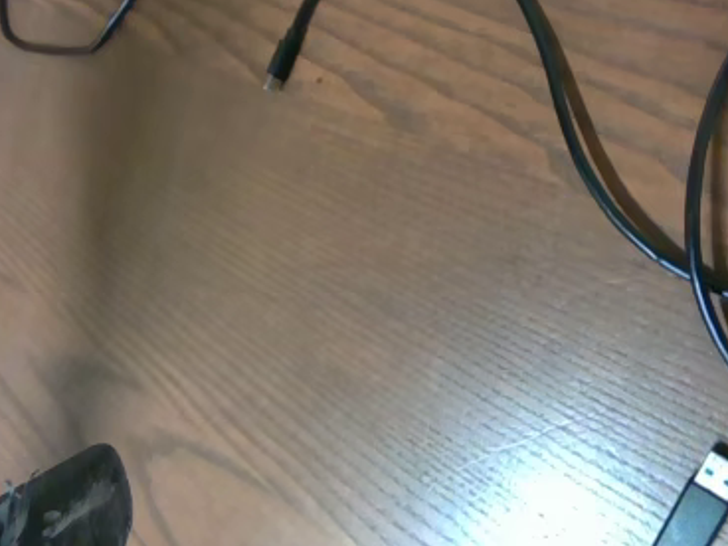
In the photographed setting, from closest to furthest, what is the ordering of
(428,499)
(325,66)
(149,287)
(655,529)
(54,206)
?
(655,529) → (428,499) → (325,66) → (149,287) → (54,206)

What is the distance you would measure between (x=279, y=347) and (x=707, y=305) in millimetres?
193

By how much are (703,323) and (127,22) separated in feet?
1.201

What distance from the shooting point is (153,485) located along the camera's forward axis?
1.197 ft

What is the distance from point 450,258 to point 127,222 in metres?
0.217

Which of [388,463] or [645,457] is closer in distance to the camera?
[645,457]

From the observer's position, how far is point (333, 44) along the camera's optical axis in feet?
0.999

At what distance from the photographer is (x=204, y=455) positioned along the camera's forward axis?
0.342 metres

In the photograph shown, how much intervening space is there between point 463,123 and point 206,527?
23.9 centimetres

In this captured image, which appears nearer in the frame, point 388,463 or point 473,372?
point 473,372

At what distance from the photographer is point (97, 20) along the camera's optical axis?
0.422 m

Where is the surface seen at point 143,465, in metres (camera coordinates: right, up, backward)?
(-0.121, -0.107, -0.371)

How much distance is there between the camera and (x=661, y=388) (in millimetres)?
210

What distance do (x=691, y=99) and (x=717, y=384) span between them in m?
0.097

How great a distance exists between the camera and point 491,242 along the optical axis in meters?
0.251

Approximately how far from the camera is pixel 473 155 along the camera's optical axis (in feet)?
0.844

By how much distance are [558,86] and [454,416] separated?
0.135m

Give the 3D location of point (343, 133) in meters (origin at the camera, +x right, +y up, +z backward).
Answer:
(-0.009, 0.064, -0.298)

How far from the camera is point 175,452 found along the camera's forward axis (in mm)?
355

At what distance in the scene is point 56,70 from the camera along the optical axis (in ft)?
1.468

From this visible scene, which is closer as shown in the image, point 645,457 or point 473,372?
point 645,457

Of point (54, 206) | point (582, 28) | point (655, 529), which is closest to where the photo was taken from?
point (655, 529)

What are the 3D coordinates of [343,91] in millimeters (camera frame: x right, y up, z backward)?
(-9, 84, -300)
